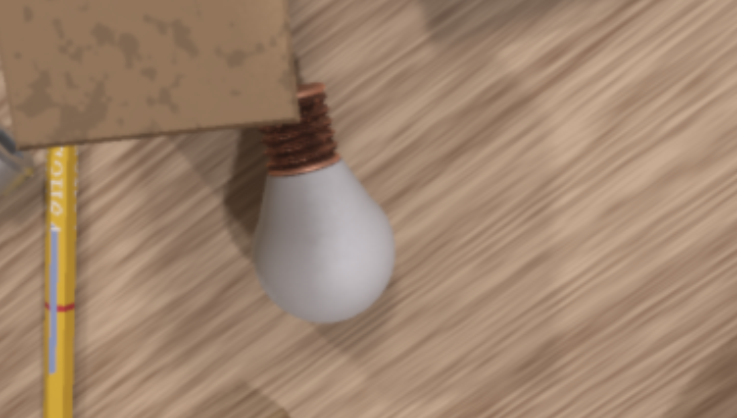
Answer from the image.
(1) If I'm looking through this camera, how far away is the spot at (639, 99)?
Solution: I'd estimate 0.245 m.
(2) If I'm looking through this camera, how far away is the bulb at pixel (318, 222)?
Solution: I'd estimate 0.215 m.
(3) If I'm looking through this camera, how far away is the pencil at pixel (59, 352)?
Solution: I'd estimate 0.240 m.
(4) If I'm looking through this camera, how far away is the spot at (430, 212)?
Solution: I'd estimate 0.247 m.
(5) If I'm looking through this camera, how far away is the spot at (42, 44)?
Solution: I'd estimate 0.136 m.
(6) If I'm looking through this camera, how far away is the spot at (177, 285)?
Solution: I'd estimate 0.246 m.
